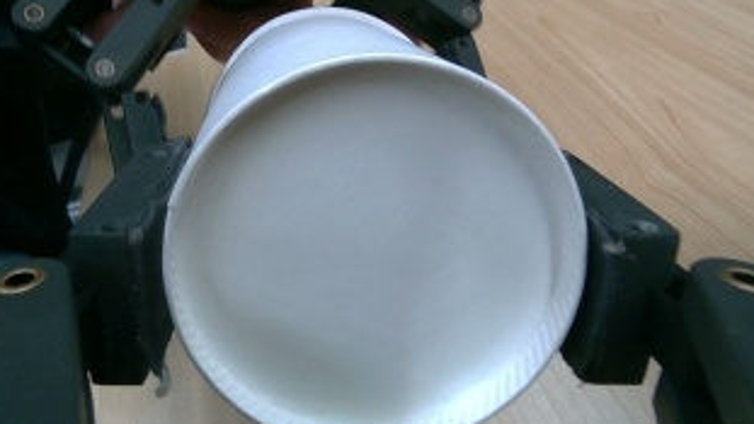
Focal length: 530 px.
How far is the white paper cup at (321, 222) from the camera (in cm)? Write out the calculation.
True size ≈ 5.7 cm
Edges: (191, 157), (560, 341)
Apparent size = √((560 - 191)² + (341 - 157)²) = 412 px
Distance = focal length × true size / apparent size = 530 × 5.7 / 412 = 7.3 cm
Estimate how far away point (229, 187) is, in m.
0.071
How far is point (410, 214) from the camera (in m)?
0.072
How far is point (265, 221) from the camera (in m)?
0.072
